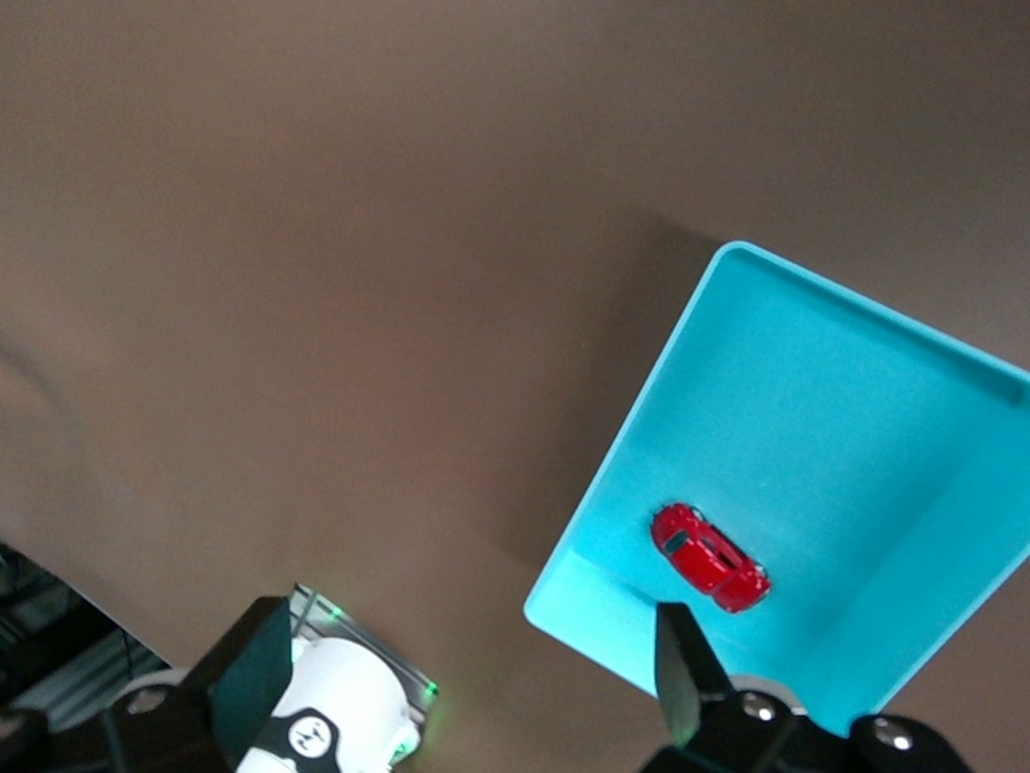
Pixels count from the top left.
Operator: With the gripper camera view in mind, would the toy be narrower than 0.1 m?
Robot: Yes
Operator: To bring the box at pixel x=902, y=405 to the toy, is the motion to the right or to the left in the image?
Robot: Left
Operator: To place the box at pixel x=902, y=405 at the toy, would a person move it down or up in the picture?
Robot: Down
